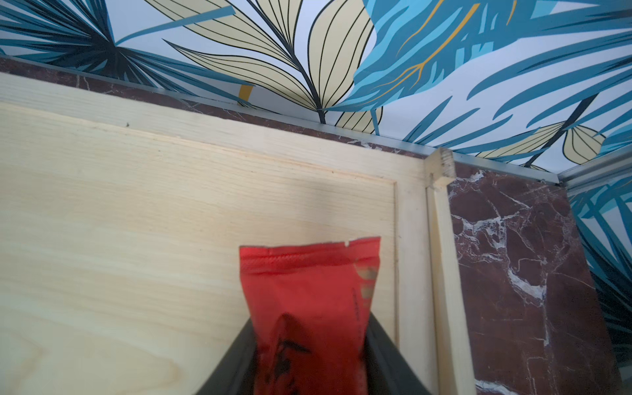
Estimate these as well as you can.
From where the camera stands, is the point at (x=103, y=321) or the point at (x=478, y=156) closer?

The point at (x=103, y=321)

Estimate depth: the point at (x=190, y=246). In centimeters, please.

About 11.5 cm

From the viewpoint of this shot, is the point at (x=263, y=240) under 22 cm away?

Yes

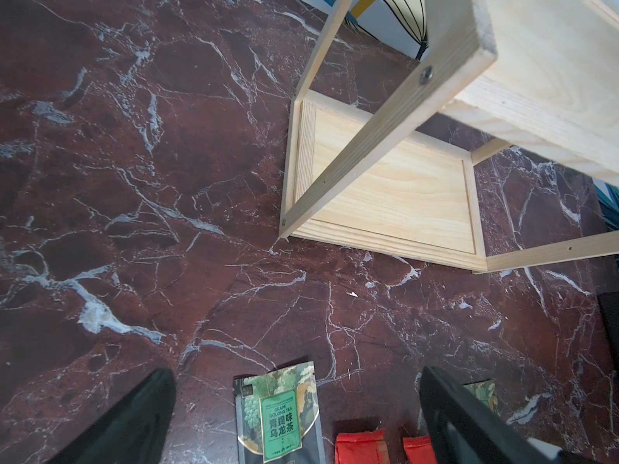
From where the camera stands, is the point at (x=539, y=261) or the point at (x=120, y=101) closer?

The point at (x=120, y=101)

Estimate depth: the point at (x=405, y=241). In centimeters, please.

About 33.1 cm

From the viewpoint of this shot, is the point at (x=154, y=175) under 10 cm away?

No

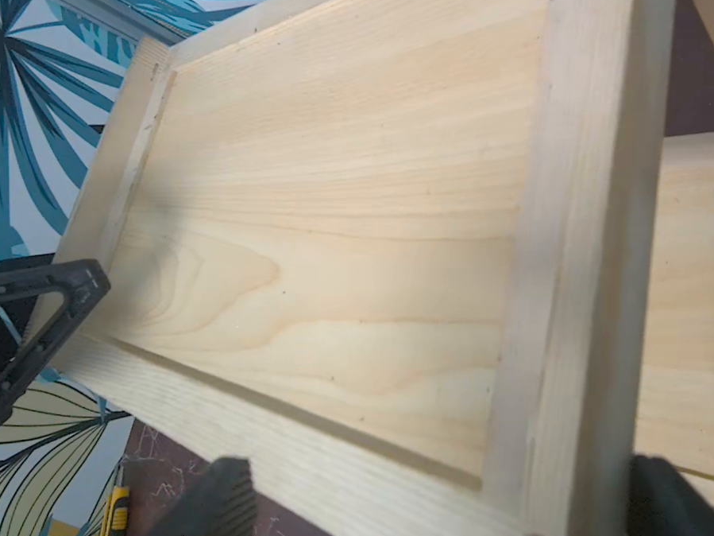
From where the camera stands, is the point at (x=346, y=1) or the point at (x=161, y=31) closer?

The point at (x=346, y=1)

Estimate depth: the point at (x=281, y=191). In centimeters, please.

About 21.3 cm

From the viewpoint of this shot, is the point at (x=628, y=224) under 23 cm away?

Yes

